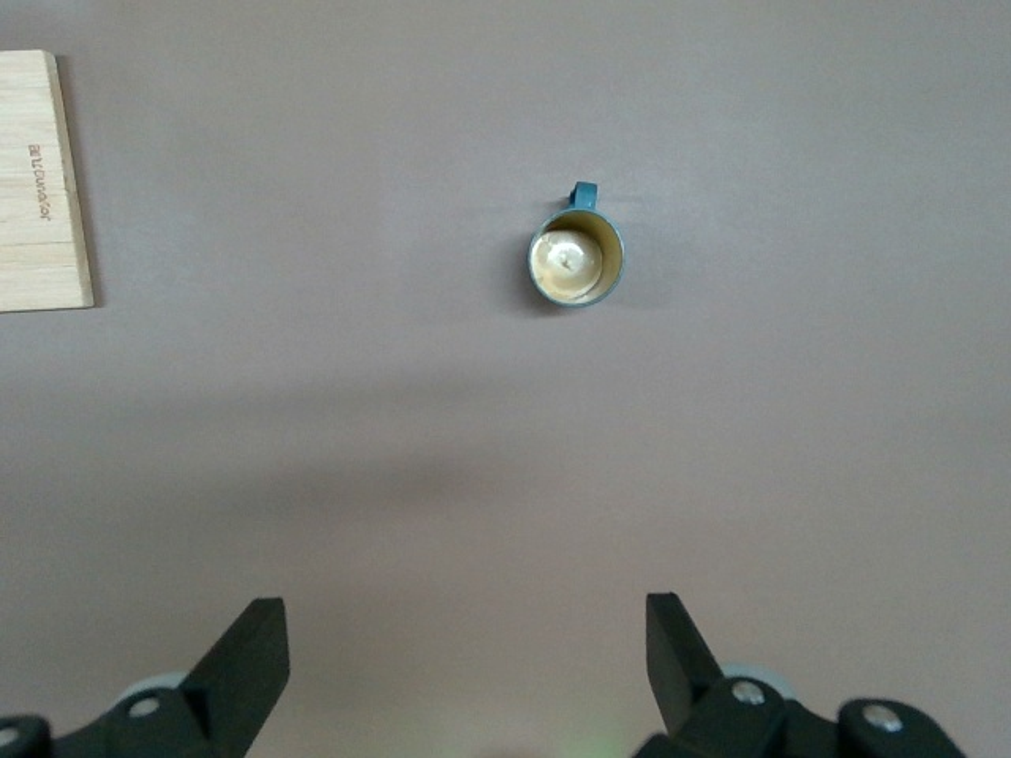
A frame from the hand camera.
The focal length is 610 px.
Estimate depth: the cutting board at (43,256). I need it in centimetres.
59.0 centimetres
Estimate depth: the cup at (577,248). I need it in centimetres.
59.9 centimetres
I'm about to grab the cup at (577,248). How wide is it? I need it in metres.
0.088 metres
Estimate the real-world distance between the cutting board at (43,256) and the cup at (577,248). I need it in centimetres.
52.1 centimetres
